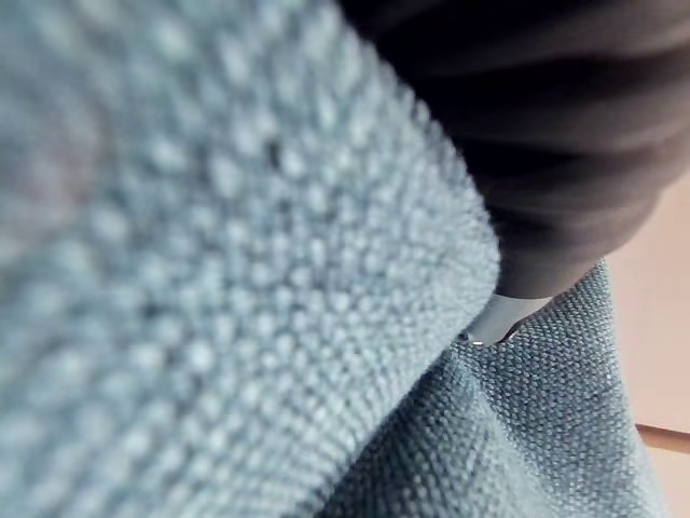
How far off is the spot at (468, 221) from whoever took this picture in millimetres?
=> 80 millimetres
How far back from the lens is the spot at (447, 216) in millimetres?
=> 74 millimetres
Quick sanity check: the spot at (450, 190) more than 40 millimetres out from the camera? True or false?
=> True
